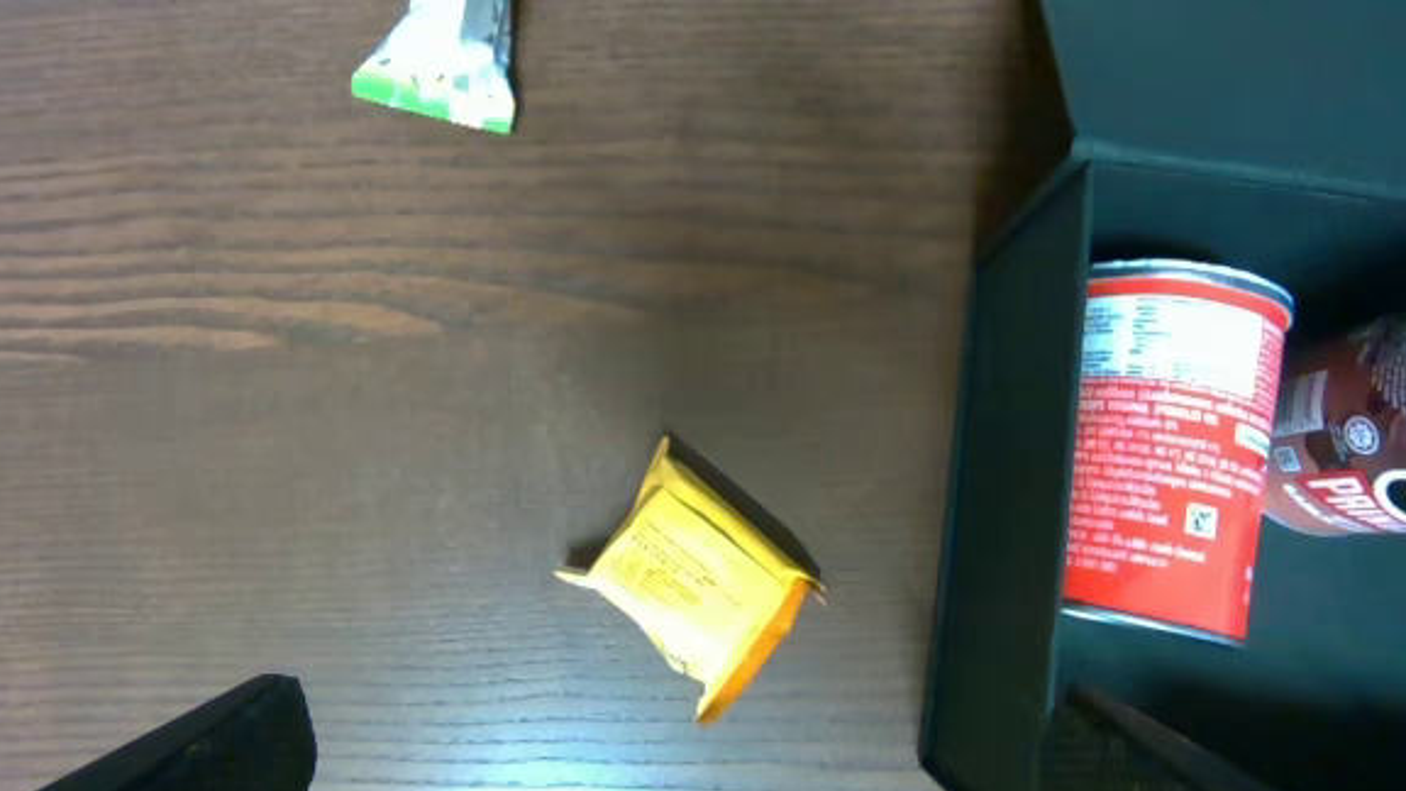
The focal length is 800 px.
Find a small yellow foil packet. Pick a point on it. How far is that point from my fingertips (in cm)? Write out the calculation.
Where the fingertips would meet: pixel (661, 721), depth: about 9.5 cm
Small yellow foil packet: pixel (699, 577), depth: about 25.2 cm
Forward = object depth - fingertip depth = 25.2 - 9.5 = 15.7 cm
Right of the fingertips: about 1.0 cm
Down from the fingertips: about 1.0 cm
Straight-line distance = sqrt(forward^2 + right^2 + down^2) = sqrt(15.7^2 + 1.0^2 + 1.0^2) = 15.8 cm
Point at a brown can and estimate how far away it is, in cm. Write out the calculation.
Location: (1355, 479)
Edge pixels: (1354, 333), (1354, 533)
Apparent size = 533 - 333 = 200 px
True size: about 5.9 cm
Distance from the camera = focal length * true size / apparent size = 800 * 5.9 / 200 = 23.6 cm
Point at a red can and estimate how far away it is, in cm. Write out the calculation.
Location: (1187, 318)
Edge pixels: (1143, 623), (1195, 263)
Apparent size = sqrt((1195 - 1143)^2 + (623 - 263)^2) = 364 px
True size: about 10.0 cm
Distance from the camera = focal length * true size / apparent size = 800 * 10.0 / 364 = 22.0 cm
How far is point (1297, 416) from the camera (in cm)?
23.9
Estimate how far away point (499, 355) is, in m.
0.291
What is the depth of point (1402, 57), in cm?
23.4
